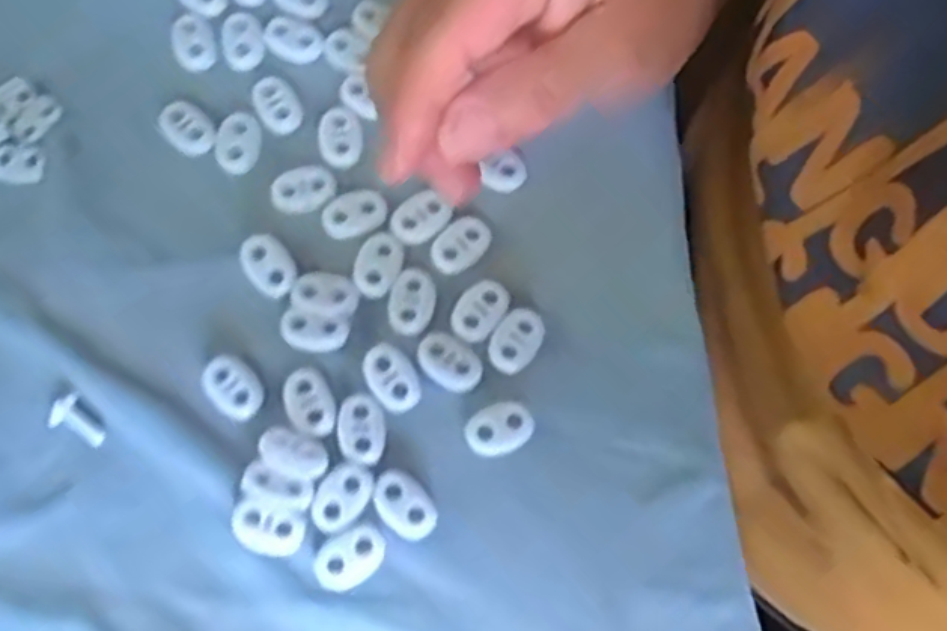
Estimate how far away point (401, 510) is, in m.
0.276
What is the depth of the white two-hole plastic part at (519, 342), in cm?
29.2
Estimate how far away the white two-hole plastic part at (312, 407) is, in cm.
28.5
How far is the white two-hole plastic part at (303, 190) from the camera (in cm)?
30.8
